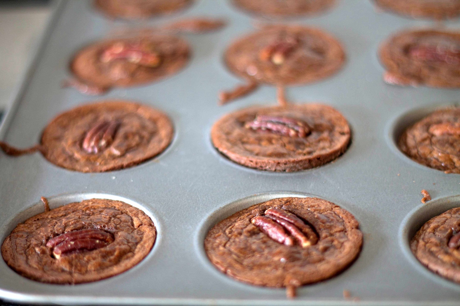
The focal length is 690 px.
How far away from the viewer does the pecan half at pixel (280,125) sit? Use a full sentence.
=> The distance between the lens and the pecan half at pixel (280,125) is 0.30 m.
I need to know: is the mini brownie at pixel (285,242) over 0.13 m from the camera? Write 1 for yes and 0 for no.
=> 1
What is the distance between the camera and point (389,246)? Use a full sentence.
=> The estimated depth of point (389,246) from the camera is 0.25 m.
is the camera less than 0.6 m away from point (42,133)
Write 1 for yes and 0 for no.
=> 1
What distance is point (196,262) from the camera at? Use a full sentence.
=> The distance from the camera to point (196,262) is 0.24 m.
